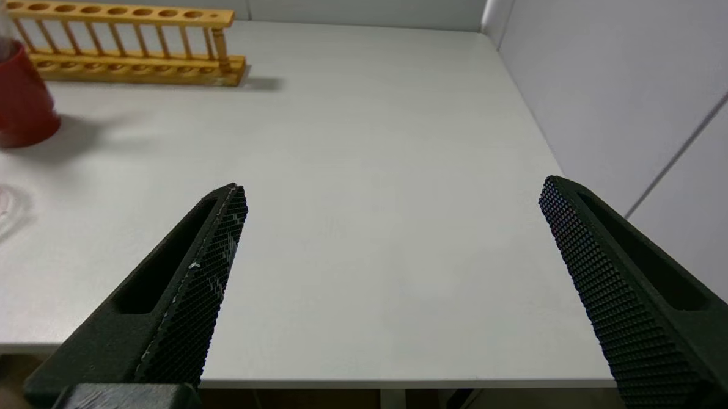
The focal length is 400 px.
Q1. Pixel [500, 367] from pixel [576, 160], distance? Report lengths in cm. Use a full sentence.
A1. Pixel [576, 160] lies at a distance from pixel [500, 367] of about 26.3 cm.

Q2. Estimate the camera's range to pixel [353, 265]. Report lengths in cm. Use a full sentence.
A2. The estimated depth of pixel [353, 265] from the camera is 34.1 cm.

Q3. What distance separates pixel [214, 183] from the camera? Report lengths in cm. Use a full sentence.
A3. The depth of pixel [214, 183] is 40.2 cm.

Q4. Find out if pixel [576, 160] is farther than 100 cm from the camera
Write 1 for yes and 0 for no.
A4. 0

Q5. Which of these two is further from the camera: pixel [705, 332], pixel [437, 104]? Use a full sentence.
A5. Measured from the camera, the farther of pixel [705, 332] and pixel [437, 104] is pixel [437, 104].

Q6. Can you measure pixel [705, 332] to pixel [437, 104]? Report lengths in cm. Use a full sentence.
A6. The real-world distance between pixel [705, 332] and pixel [437, 104] is approximately 49.1 cm.

